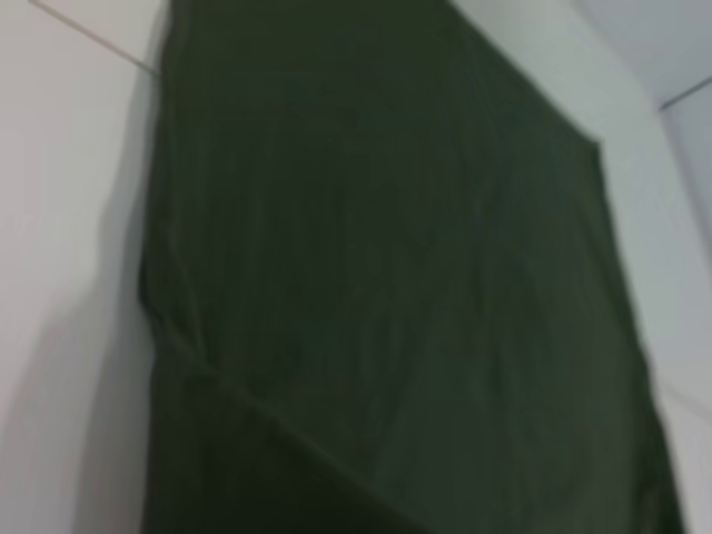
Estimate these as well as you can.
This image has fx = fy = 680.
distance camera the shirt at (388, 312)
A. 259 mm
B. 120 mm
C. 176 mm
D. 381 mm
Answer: D.
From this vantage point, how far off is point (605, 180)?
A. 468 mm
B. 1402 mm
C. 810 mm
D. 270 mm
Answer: C.
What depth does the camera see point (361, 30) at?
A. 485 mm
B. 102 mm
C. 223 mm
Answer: A.
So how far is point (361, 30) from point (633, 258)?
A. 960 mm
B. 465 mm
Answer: B.
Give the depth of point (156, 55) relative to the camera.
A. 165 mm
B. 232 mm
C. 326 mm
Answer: C.
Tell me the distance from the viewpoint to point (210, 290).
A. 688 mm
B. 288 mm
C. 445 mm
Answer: B.
